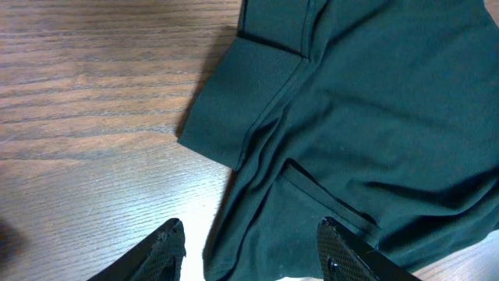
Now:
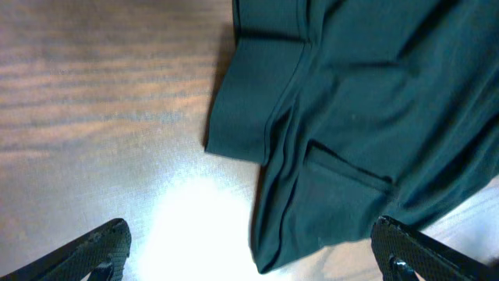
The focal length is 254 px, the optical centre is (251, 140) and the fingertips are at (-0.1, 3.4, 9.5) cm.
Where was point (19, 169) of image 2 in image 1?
[58, 176]
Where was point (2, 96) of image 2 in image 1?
[48, 107]
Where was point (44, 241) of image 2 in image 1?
[75, 244]
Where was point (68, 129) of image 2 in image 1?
[102, 140]
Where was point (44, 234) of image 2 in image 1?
[77, 237]
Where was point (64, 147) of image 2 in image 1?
[98, 156]
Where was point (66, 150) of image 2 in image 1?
[100, 158]
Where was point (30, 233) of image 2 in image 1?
[63, 236]
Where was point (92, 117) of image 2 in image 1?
[125, 129]
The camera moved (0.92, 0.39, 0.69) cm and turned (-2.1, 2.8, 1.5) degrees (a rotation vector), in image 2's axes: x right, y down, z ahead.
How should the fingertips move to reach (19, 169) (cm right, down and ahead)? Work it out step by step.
Same point in image 1: (58, 176)
Lens distortion: small
With the camera's turn undone = (58, 176) rotated by (2.1, -2.8, -1.5) degrees = (40, 173)
Disparity in x = 40 - 19 = 21 px
Pixels from centre = 40 - 251 = -211 px
Depth = (focal length · move right - pixels from centre · move ahead) / disparity = (254 · 0.92 - (-211) · 0.69) / 21 = (233.68 - (-145.59)) / 21 = 379.27 / 21 = 18.1 cm
Right of the camera ≈ -16.7 cm
Down from the camera ≈ 2.1 cm
From the fingertips = (right, down, depth) - fingertips = (-16.7, 2.1, 18.1) - (-0.1, 3.4, 9.5) = (-16.6, -1.3, 8.6) cm
Between the fingers? no
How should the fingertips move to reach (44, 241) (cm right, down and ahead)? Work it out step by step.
Same point in image 1: (75, 244)
Lens distortion: small
With the camera's turn undone = (75, 244) rotated by (2.1, -2.8, -1.5) degrees = (62, 242)
Disparity in x = 62 - 44 = 18 px
Pixels from centre = 62 - 251 = -189 px
Depth = (focal length · move right - pixels from centre · move ahead) / disparity = (254 · 0.92 - (-189) · 0.69) / 18 = (233.68 - (-130.41)) / 18 = 364.09 / 18 = 20.2 cm
Right of the camera ≈ -16.7 cm
Down from the camera ≈ 8.1 cm
From the fingertips = (right, down, depth) - fingertips = (-16.7, 8.1, 20.2) - (-0.1, 3.4, 9.5) = (-16.6, 4.7, 10.7) cm
Between the fingers? no
